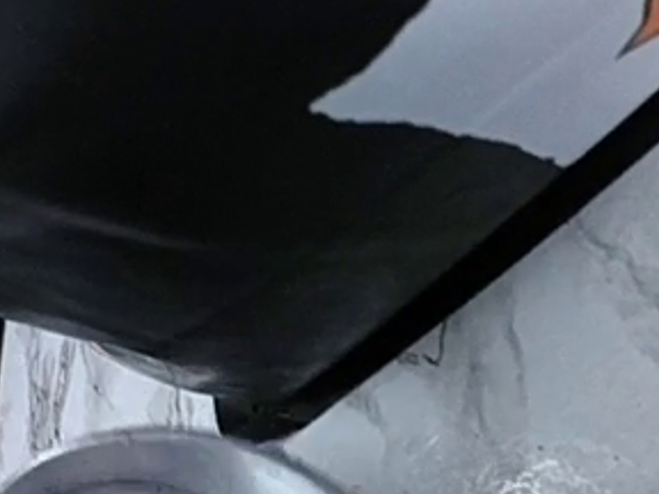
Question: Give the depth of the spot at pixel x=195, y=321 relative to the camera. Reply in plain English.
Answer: Estimated at 0.111 m.

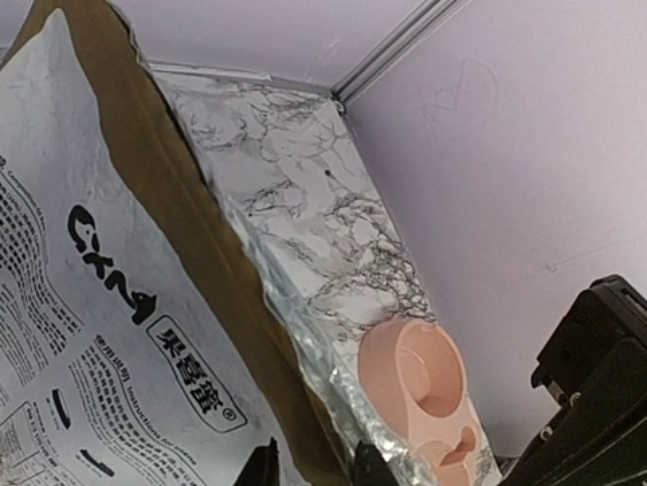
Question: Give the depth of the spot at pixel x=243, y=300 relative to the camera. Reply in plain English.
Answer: Estimated at 0.103 m.

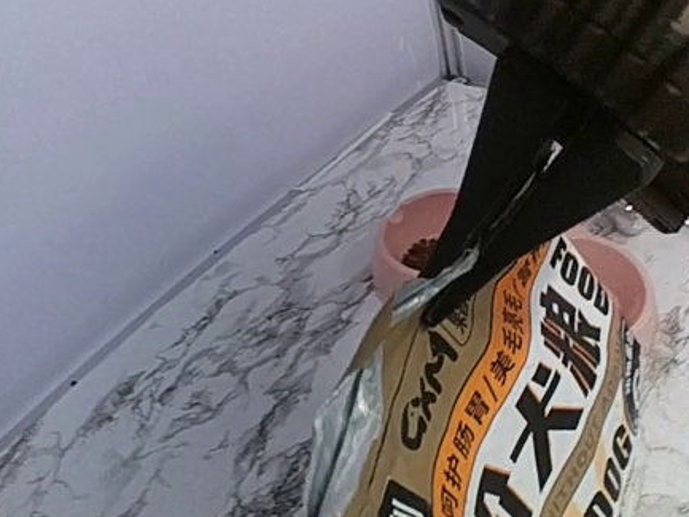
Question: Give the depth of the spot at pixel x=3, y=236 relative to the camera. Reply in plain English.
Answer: Estimated at 0.489 m.

